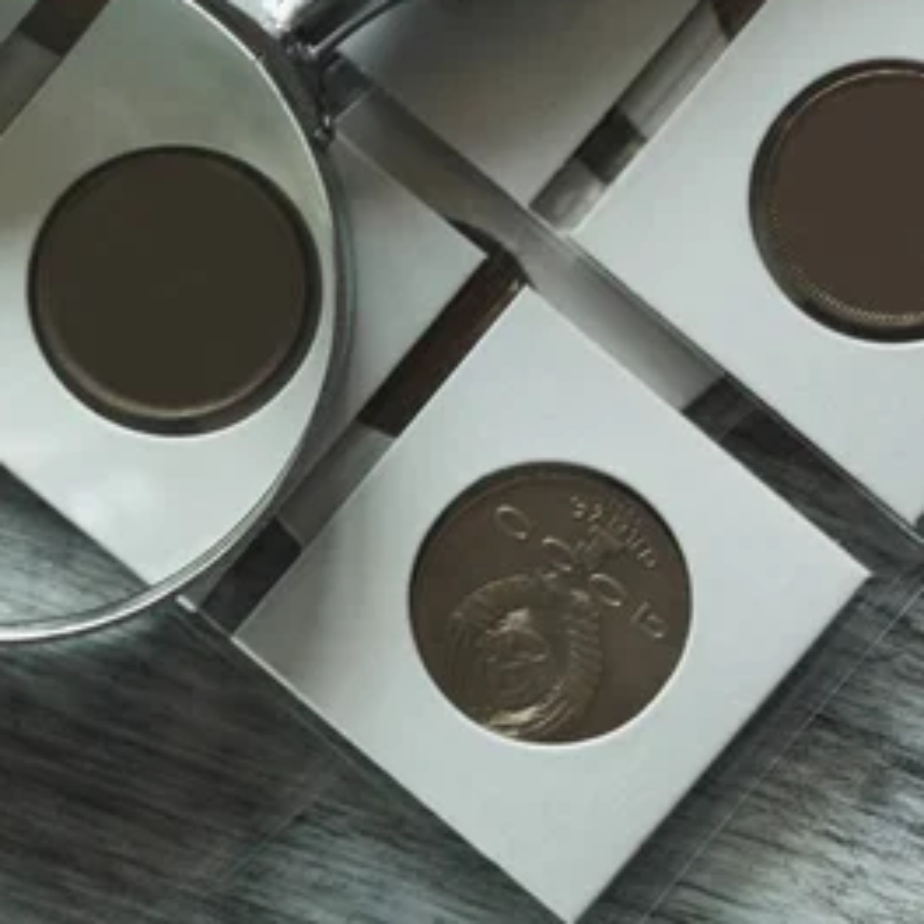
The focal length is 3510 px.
Estimate the distance between the camera and the bronze coin near (176,292). A rough figure will do. Don't use digits. thirty-seven centimetres
What's the bronze coin near (176,292)'s width? A rough figure will do. Don't use digits. three centimetres
I'm about to grab the coin with engraved design near (551,603). How wide is it? A rough figure will do. Don't use digits. three centimetres
Find the depth of the coin with engraved design near (551,603). A rough figure will do. Don't use digits. thirty-eight centimetres
